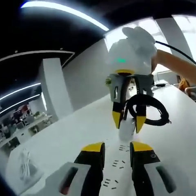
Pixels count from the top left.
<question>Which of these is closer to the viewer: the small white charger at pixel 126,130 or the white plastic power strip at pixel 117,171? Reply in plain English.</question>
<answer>Pretty sure it's the white plastic power strip.</answer>
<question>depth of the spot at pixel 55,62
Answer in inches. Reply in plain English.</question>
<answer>Roughly 104.5 in from the viewpoint.</answer>
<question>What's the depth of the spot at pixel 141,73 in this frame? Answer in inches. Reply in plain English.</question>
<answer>Estimated at 4.7 in.</answer>
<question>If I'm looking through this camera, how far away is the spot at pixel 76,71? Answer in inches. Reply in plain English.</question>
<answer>Estimated at 130.4 in.</answer>
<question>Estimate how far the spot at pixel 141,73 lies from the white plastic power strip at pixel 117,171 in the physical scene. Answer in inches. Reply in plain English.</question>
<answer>Around 7.7 in, point to point.</answer>
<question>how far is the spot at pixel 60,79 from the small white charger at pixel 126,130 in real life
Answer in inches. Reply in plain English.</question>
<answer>It comes to 118.7 in.</answer>
